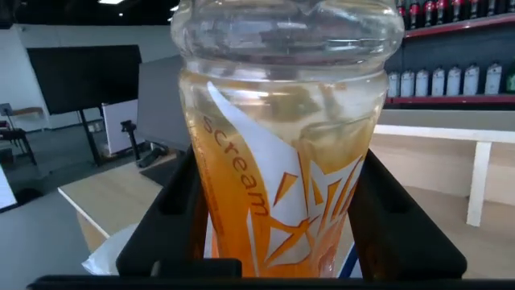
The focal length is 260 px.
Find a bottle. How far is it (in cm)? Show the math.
Pixel: (494, 72)
Opposite edges: (491, 94), (495, 62)
Size in the image = √((495 − 491)² + (94 − 62)²) = 32 px
True size ≈ 18.7 cm
Distance from the camera = focal length × true size / size in the image = 260 × 18.7 / 32 = 151.9 cm
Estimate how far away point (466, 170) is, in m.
0.478
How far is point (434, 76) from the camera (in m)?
1.685
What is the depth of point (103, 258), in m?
0.367
